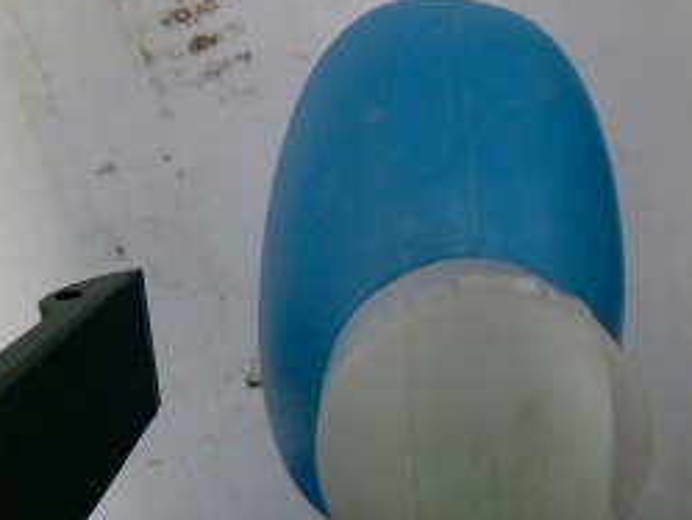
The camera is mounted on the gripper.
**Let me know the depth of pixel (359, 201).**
7.3 centimeters

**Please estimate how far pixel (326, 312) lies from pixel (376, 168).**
1.8 centimeters

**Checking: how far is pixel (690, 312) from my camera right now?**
24.9 centimeters

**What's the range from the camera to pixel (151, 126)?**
23.7 centimeters

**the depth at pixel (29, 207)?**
24.4 centimeters

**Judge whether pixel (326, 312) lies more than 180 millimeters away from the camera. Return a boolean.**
false

